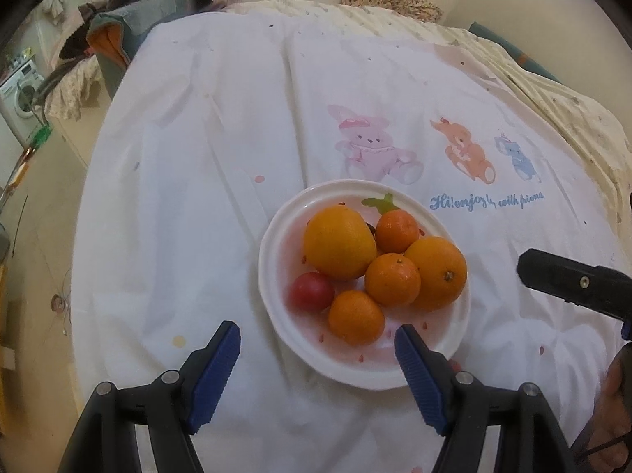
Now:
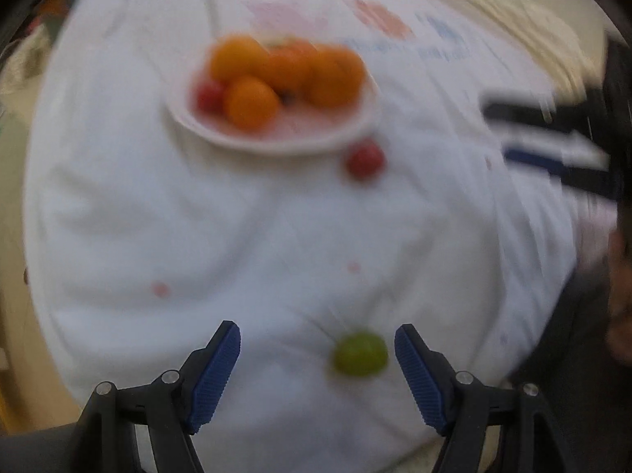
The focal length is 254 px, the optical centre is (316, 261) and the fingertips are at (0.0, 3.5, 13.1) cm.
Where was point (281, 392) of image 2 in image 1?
out of view
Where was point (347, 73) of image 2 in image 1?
[452, 285]
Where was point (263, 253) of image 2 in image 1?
[349, 463]
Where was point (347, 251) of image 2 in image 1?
[414, 459]
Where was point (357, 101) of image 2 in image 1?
[450, 307]
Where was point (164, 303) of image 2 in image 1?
out of view
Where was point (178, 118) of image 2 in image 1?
[269, 311]
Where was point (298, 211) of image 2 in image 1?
[383, 427]
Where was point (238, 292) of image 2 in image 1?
out of view
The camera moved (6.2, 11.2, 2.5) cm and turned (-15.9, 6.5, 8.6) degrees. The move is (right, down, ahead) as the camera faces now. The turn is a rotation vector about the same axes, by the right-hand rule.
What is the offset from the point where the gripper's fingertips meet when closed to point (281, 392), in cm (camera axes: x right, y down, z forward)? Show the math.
Match in image 1: out of view, so can't triangulate
Depth by eye ≈ 13.9 cm
Right of the camera ≈ -2.1 cm
Down from the camera ≈ 8.1 cm
Offset = (right, down, depth) - fingertips = (-2.1, 8.1, 13.9) - (0.0, 3.5, 13.1) = (-2.1, 4.6, 0.8) cm
Between the fingers? no
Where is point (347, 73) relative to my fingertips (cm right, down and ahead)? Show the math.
Match in image 1: (452, 285)
Lens distortion: too large to triangulate
Depth by eye ≈ 16.8 cm
Right of the camera ≈ 2.5 cm
Down from the camera ≈ -15.6 cm
Offset = (right, down, depth) - fingertips = (2.5, -15.6, 16.8) - (0.0, 3.5, 13.1) = (2.5, -19.1, 3.7) cm
Between the fingers? no
